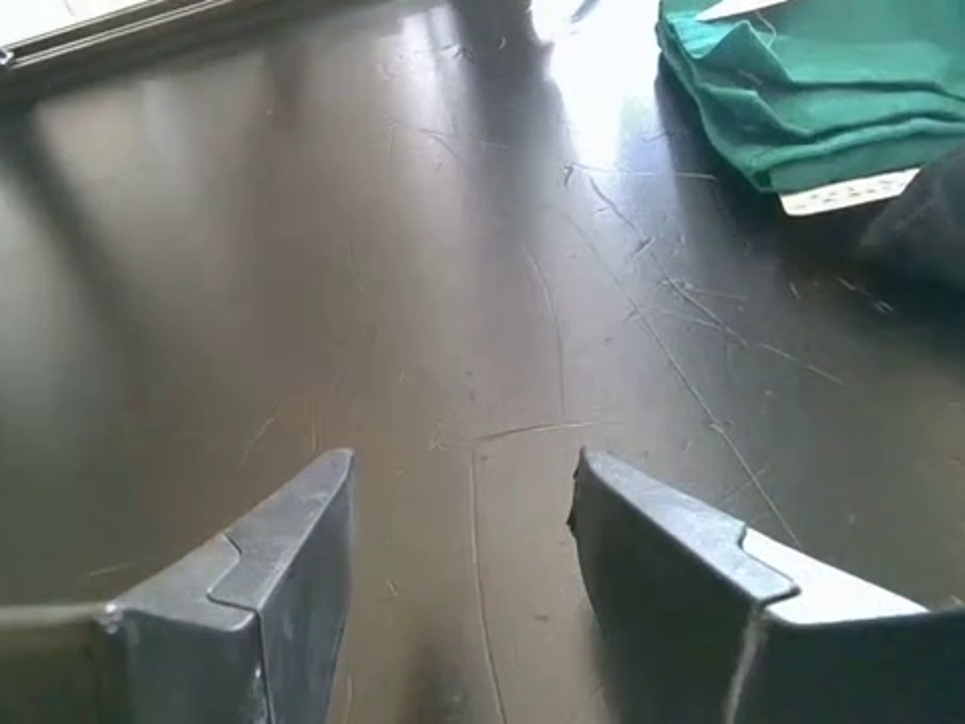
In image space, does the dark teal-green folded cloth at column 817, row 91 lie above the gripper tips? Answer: Yes.
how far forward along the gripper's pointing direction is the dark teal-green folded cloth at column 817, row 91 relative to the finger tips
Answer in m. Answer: Looks like 0.101 m.
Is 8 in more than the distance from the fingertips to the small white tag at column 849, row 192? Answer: yes
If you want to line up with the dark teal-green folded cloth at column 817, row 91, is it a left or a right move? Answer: Looks like right.
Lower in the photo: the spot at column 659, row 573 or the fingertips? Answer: In the photo, the spot at column 659, row 573 appears lower than the fingertips.
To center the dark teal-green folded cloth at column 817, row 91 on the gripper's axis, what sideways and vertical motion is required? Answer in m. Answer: Go 0.102 m right and 0.064 m up.
